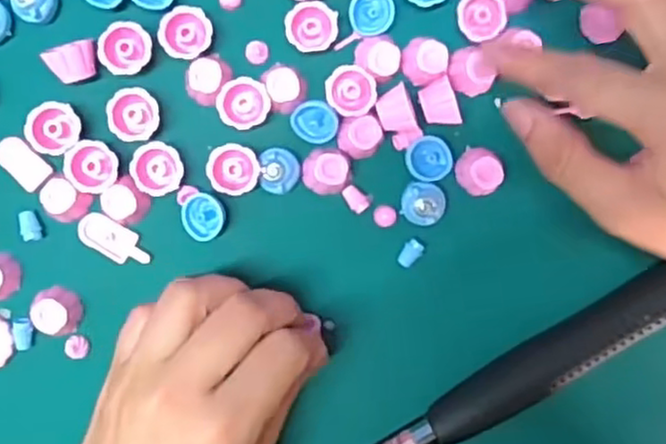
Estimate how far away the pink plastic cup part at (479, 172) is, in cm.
30.3
